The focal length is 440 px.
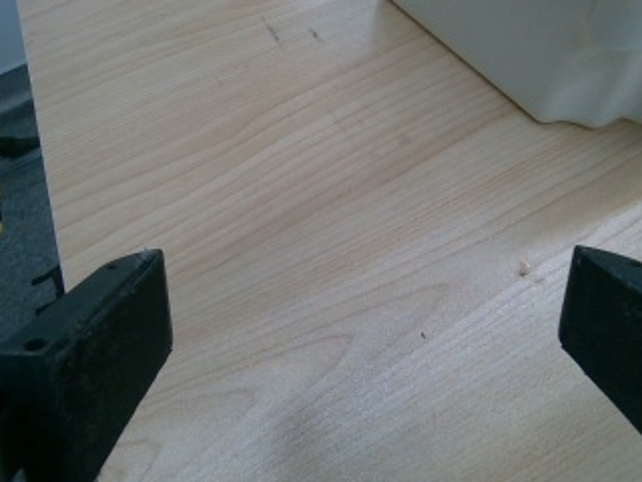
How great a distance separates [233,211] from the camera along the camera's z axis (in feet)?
0.652

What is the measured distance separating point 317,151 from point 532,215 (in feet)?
0.324

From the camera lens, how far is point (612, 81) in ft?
0.550

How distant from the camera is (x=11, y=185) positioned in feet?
3.715

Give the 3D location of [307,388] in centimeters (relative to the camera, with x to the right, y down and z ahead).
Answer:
(-0.5, 5.2, 15.4)

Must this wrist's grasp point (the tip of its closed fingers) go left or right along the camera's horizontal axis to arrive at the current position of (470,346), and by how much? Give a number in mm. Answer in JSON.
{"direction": "right", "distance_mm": 43}

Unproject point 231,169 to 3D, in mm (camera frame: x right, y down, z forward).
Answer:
(-44, -35, 212)

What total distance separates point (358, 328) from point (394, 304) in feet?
0.054

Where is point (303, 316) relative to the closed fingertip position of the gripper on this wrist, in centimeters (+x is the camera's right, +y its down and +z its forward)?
(-1.6, 2.1, 5.4)

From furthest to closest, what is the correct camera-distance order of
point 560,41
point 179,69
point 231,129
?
point 179,69 > point 231,129 > point 560,41

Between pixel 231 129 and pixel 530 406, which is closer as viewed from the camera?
pixel 530 406

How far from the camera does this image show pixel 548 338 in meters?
0.150

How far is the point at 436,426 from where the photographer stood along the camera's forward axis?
0.141 m

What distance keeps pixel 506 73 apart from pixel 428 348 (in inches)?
5.16

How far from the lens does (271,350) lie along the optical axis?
163 millimetres

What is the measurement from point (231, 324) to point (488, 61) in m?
0.167

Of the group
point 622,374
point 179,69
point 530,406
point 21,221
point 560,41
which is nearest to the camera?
point 622,374

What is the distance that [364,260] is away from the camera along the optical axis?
0.577ft

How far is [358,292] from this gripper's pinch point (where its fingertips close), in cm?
5.7

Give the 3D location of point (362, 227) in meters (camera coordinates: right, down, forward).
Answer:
(0.017, -0.005, 0.184)

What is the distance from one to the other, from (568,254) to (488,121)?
0.074m

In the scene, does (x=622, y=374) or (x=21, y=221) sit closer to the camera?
(x=622, y=374)

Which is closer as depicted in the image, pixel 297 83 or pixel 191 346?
pixel 191 346

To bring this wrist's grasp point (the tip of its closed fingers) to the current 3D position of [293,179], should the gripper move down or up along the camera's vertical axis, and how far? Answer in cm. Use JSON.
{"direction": "up", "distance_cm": 3.6}

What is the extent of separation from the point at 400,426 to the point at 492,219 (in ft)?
0.291

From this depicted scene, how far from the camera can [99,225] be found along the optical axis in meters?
0.207

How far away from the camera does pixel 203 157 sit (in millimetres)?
219
